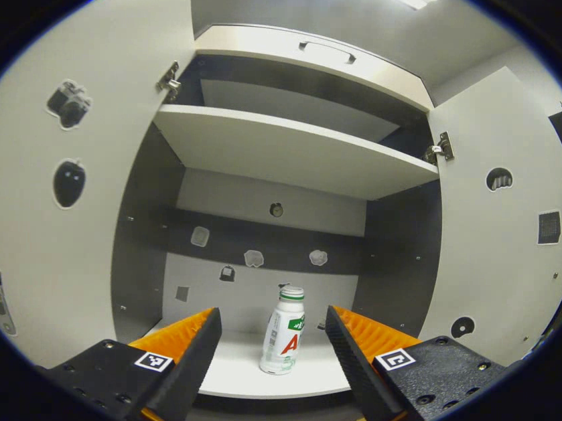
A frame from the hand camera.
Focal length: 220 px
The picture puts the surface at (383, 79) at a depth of 12 in.
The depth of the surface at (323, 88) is 14 in.
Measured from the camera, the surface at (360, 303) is 19 in away.
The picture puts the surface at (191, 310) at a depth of 17 in.
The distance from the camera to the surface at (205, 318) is 5 in.
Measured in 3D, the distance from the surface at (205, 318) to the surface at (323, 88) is 17 in.
